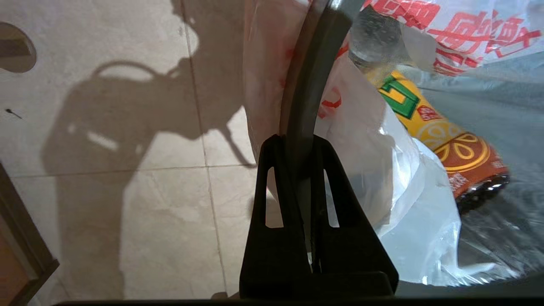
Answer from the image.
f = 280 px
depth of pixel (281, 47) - 11.8 cm
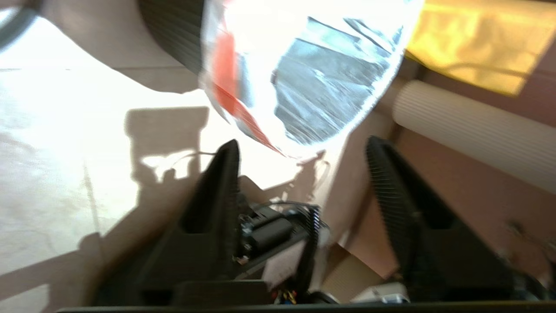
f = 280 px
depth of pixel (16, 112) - 34.5 cm
